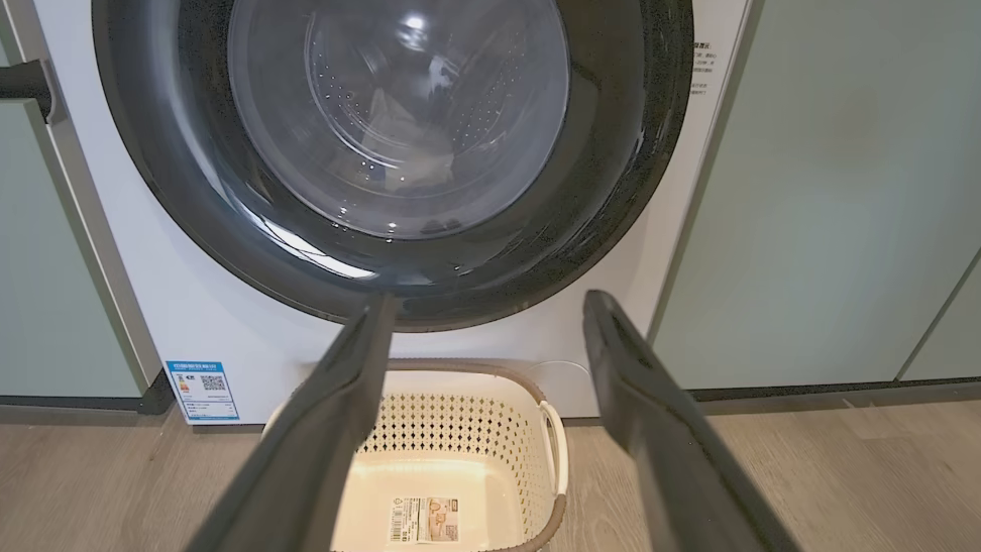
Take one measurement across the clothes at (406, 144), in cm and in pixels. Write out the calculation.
Actual size ≈ 8.3 cm
Edges: (399, 102), (414, 185)
Apparent size = √((414 - 399)² + (185 - 102)²) = 84 px
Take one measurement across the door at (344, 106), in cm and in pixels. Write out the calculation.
Actual size ≈ 47.9 cm
Edges: (109, 106), (685, 106)
Apparent size = 685 - 109 = 576 px
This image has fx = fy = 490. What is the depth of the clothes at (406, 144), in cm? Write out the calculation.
Depth = focal length × actual size / apparent size = 490 × 8.3 / 84 = 48.4 cm
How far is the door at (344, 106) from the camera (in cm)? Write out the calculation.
Depth = focal length × actual size / apparent size = 490 × 47.9 / 576 = 40.7 cm
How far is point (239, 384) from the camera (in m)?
0.626
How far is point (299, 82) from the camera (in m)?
0.450
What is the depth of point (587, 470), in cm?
66.3
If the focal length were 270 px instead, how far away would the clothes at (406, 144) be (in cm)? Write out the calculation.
Depth = focal length × actual size / apparent size = 270 × 8.3 / 84 = 26.7 cm
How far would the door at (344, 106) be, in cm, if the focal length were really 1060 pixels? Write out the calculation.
Depth = focal length × actual size / apparent size = 1060 × 47.9 / 576 = 88.1 cm
